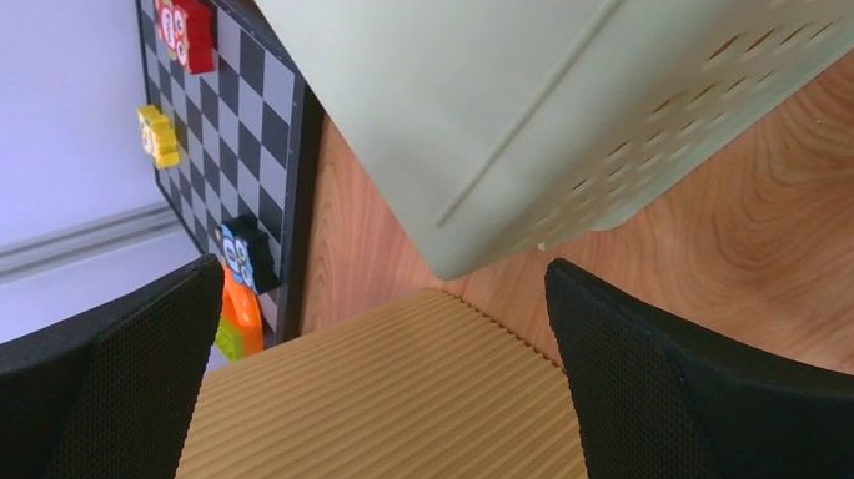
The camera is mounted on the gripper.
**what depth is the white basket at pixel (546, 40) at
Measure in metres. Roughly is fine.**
0.10

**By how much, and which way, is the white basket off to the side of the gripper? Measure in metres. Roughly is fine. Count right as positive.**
0.03

